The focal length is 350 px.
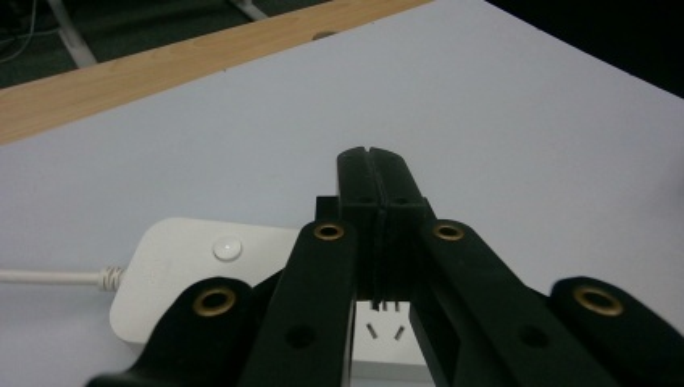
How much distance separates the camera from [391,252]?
8.5 centimetres

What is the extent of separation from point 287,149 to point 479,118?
0.188 metres

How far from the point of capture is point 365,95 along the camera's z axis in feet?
1.110

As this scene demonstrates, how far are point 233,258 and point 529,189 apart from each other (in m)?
0.237

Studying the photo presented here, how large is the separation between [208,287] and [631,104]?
483 millimetres

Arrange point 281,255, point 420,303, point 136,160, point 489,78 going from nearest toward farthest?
point 420,303 < point 281,255 < point 136,160 < point 489,78

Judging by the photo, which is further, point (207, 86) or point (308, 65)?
point (308, 65)

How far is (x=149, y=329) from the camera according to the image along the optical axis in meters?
0.157

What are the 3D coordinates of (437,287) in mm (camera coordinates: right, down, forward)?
(18, 18, 67)

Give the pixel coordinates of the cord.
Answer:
(49,276)

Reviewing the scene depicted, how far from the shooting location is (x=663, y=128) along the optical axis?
361 millimetres

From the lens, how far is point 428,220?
82 mm

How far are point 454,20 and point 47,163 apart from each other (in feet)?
1.544

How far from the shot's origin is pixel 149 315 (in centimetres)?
16.1

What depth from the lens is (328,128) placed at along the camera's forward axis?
304 mm

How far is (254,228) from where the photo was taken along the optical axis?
197 mm

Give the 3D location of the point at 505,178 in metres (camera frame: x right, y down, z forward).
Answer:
(0.136, -0.013, 0.290)

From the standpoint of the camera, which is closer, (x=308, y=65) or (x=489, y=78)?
(x=308, y=65)
